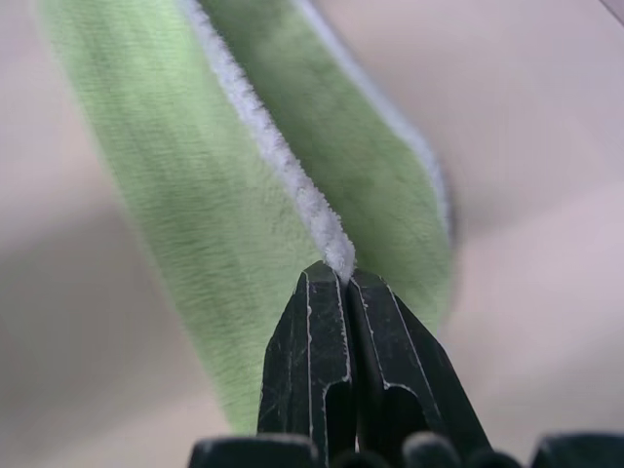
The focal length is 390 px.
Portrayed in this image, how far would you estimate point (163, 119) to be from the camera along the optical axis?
0.170 metres

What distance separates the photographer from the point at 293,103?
170mm

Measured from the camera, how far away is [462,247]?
152 millimetres

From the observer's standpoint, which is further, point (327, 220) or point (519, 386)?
point (519, 386)

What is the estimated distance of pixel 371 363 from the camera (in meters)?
0.063

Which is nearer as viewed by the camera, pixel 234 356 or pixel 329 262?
pixel 329 262

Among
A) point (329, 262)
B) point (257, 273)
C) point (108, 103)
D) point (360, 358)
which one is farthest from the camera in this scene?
point (108, 103)

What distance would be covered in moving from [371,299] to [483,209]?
10.4 centimetres

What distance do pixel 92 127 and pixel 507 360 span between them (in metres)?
0.198

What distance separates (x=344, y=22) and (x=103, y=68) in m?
0.116

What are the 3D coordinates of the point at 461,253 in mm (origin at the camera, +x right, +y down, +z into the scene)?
(61, 7, 151)

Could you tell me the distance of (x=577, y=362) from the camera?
0.143 m

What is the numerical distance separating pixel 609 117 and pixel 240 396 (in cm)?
19.8

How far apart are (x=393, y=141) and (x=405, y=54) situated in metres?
0.049

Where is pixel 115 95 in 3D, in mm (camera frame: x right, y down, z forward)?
(-88, -64, 175)

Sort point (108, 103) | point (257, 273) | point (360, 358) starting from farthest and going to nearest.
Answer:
point (108, 103), point (257, 273), point (360, 358)

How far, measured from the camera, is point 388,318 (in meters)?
0.071

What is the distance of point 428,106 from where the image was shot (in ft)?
0.561

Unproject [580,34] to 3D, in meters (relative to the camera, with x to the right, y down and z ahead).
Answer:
(0.132, -0.097, 0.185)

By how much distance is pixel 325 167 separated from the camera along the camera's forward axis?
15.9 cm

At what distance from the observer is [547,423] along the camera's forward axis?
5.40 inches

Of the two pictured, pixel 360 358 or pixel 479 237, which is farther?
pixel 479 237

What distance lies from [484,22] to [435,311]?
5.64 inches
